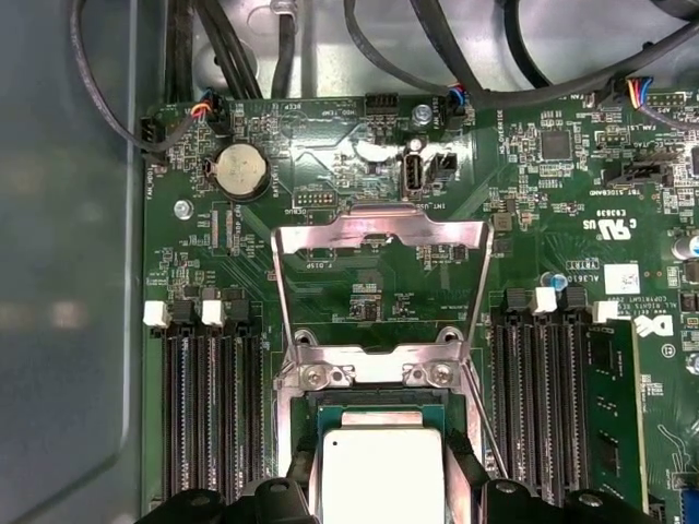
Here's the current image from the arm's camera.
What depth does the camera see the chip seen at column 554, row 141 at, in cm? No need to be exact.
About 17 centimeters

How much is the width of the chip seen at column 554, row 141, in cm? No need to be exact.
About 1 centimeter

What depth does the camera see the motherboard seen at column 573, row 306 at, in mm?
About 145 millimeters

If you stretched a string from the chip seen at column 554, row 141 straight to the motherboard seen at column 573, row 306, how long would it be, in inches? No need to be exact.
About 3 inches

